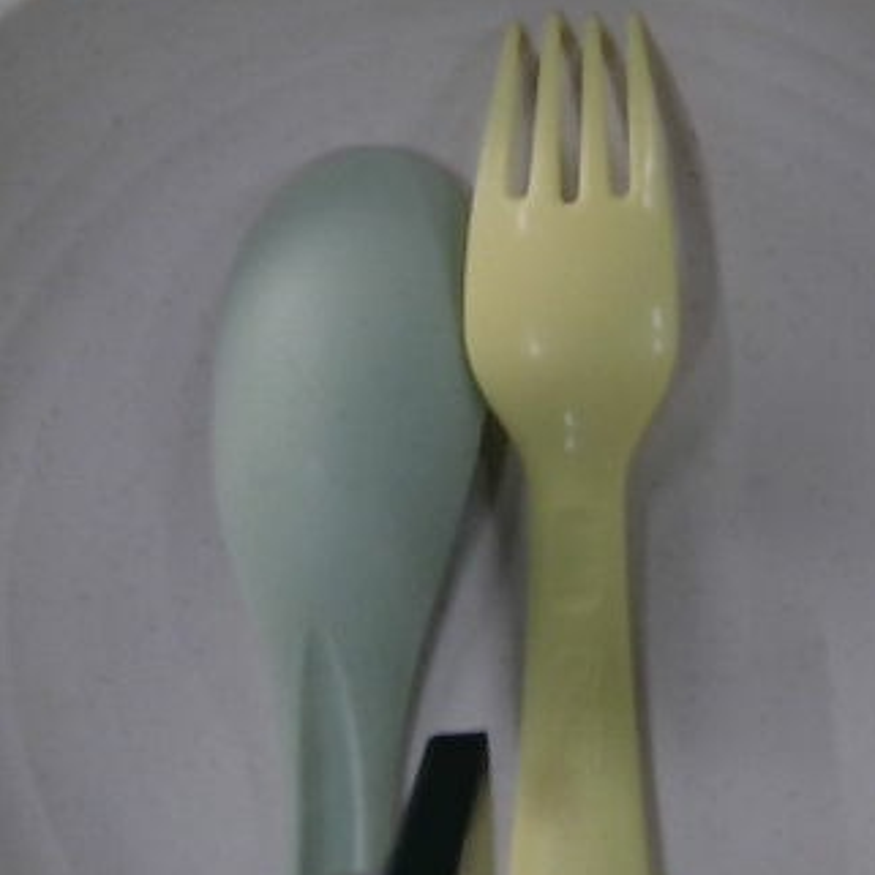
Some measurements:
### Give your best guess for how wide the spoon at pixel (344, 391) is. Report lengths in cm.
approximately 2.9 cm

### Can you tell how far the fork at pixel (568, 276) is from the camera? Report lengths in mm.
approximately 152 mm

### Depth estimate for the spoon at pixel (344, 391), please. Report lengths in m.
approximately 0.152 m

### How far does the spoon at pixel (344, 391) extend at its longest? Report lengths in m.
approximately 0.086 m

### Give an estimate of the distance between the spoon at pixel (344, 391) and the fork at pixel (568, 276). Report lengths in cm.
approximately 3.0 cm

